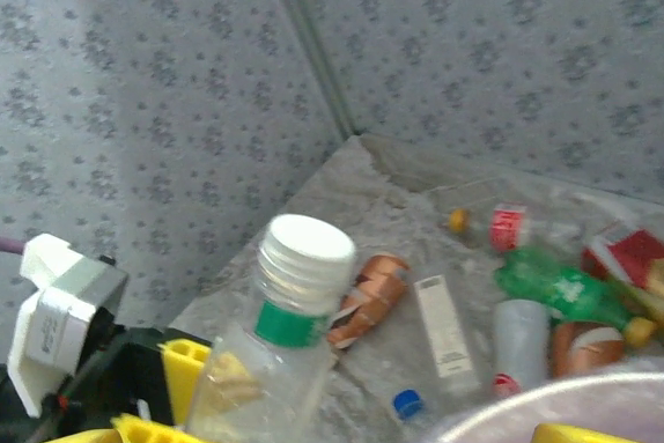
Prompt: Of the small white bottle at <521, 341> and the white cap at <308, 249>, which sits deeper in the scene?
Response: The small white bottle

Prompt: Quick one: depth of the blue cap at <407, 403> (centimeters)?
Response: About 48.0 centimeters

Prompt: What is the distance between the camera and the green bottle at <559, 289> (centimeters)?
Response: About 46.4 centimeters

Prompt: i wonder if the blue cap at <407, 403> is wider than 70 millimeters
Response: No

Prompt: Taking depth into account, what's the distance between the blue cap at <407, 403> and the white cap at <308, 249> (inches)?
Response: About 13.5 inches

